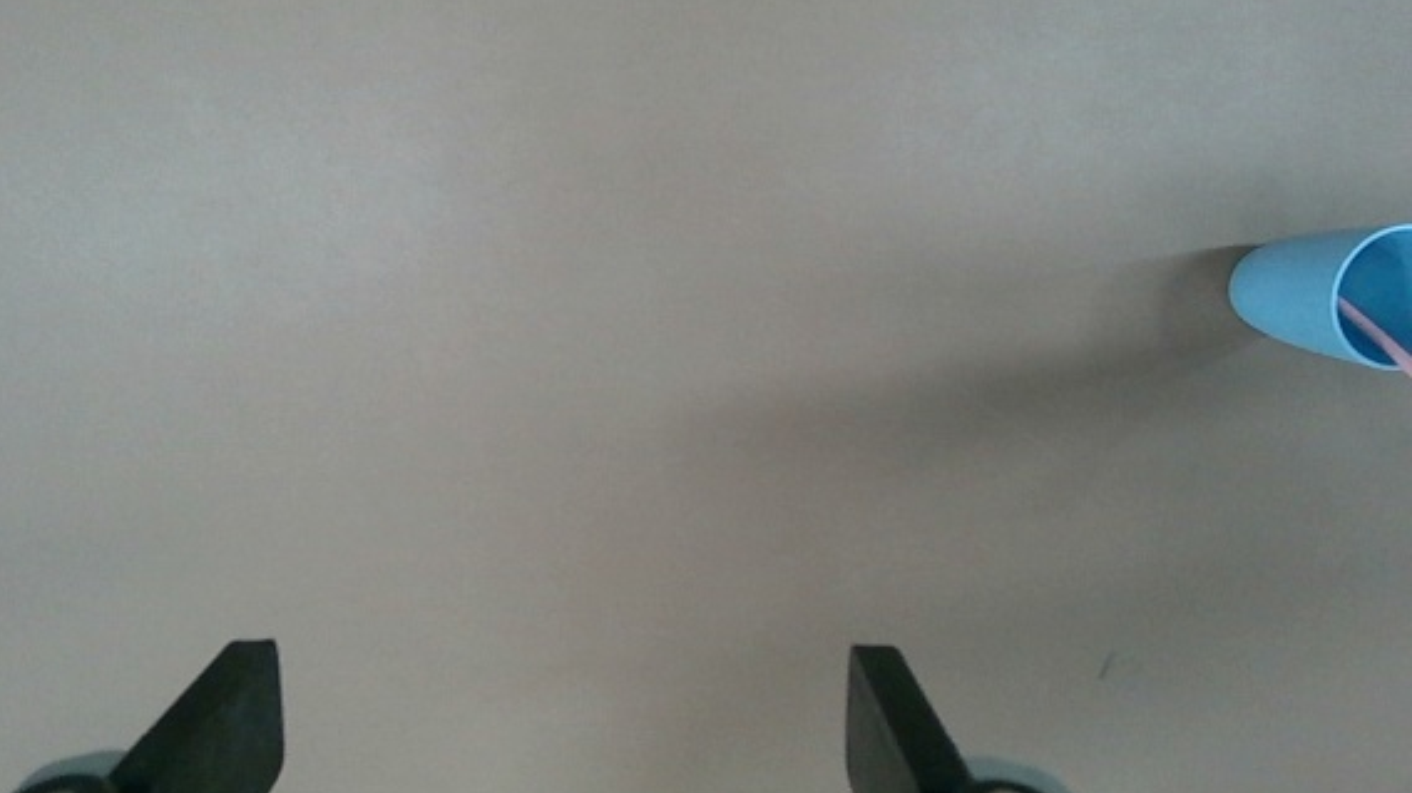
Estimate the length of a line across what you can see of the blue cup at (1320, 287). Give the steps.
Actual size: about 6.9 cm
Opposite edges: (1320, 234), (1320, 354)
Size in the image = 354 - 234 = 120 px
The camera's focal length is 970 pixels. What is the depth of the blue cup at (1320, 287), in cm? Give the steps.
Distance = focal length * actual size / size in the image = 970 * 6.9 / 120 = 55.8 cm
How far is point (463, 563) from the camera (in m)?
0.62
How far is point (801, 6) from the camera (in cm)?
58.4
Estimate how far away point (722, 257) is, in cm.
60.1
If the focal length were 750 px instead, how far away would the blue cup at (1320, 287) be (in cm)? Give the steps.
Distance = focal length * actual size / size in the image = 750 * 6.9 / 120 = 43.1 cm
